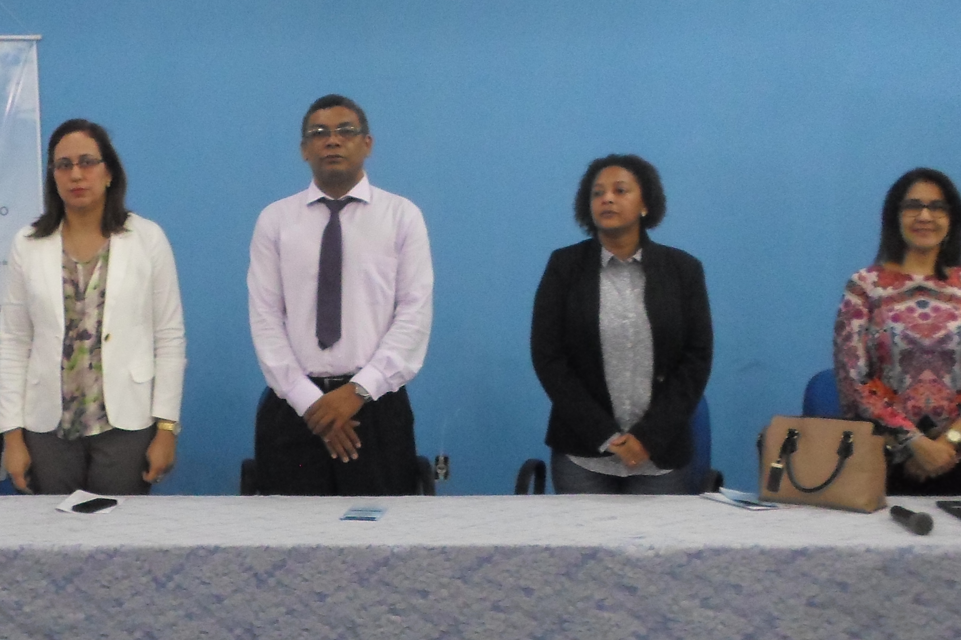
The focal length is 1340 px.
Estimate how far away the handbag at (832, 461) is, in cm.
337.8
